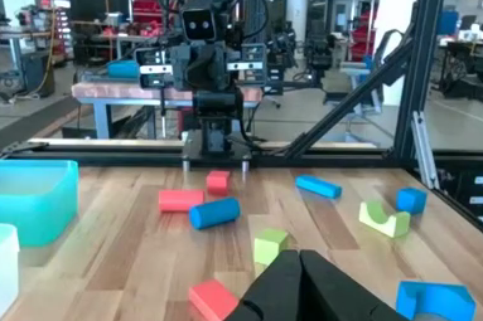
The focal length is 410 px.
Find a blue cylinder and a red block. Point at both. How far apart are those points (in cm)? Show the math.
Blue cylinder: at (216, 213), depth ~ 52.2 cm
Red block: at (177, 200), depth ~ 55.6 cm
Offset in the image plane ~ 6.0 cm
Depth offset = 55.6 - 52.2 = 3.4 cm
Distance = sqrt(offset in the image plane**2 + depth offset**2) = sqrt(6.0**2 + 3.4**2) = 6.9 cm
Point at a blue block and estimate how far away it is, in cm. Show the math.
Position in the image: (436, 298)
Edge pixels: (397, 295), (474, 310)
Apparent size = sqrt((474 - 397)**2 + (310 - 295)**2) = 78 px
True size ~ 6.6 cm
Distance = focal length * true size / apparent size = 410 * 6.6 / 78 = 34.7 cm
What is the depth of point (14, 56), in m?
3.875
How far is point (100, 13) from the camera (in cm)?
380.6
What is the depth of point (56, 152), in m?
0.741
